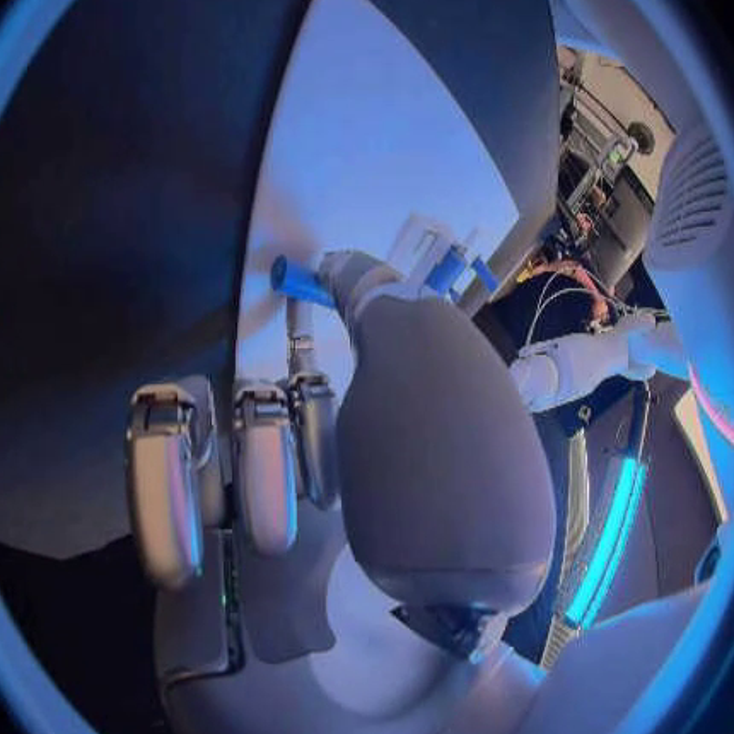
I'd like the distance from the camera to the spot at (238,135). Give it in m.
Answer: About 0.054 metres
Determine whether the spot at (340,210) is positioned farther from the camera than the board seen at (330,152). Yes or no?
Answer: Yes
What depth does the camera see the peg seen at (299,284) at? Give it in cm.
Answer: About 10.2 centimetres
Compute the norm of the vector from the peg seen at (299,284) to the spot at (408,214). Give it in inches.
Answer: About 3.5 inches
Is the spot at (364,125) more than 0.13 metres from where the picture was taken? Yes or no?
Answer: No
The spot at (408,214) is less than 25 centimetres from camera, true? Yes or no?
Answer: Yes
